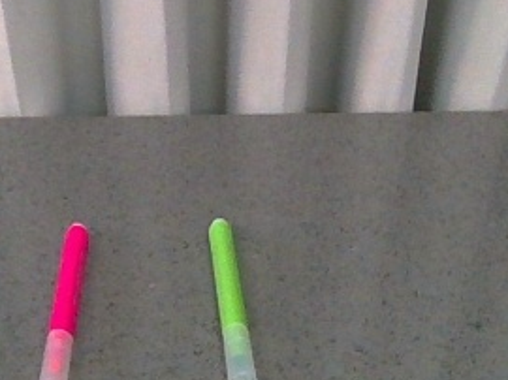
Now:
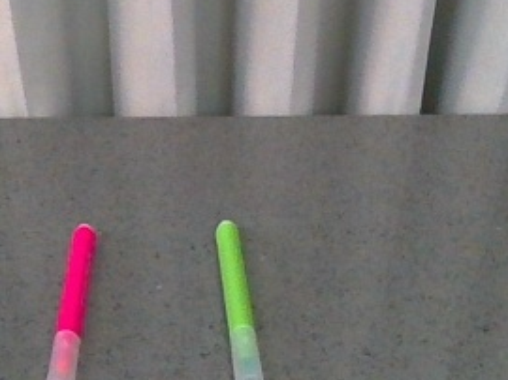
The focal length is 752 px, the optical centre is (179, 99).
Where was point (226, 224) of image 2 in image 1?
[219, 222]
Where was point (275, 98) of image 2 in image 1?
[268, 96]
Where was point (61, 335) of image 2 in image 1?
[54, 334]
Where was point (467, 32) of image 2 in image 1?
[459, 30]
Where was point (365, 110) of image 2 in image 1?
[359, 107]
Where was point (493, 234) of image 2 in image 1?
[486, 230]
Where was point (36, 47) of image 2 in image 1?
[29, 47]
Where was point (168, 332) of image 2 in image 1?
[161, 330]
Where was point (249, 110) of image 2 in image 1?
[242, 108]
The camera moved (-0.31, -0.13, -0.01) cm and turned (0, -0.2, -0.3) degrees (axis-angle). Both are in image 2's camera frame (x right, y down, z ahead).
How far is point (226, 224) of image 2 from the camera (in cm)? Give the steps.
Same point in image 1: (219, 222)
Lens distortion: small
Without the rotation = (219, 222) rotated by (0, 0.2, 0.3) degrees = (221, 222)
Parallax in x = 221 − 226 = -5 px, too small to triangulate
Depth ≈ 52.0 cm
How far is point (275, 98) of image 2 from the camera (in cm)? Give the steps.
Same point in image 1: (268, 96)
Lens distortion: small
Without the rotation = (268, 96) rotated by (0, 0.2, 0.3) degrees = (271, 96)
Parallax in x = 271 − 275 = -4 px, too small to triangulate
Depth ≈ 68.0 cm
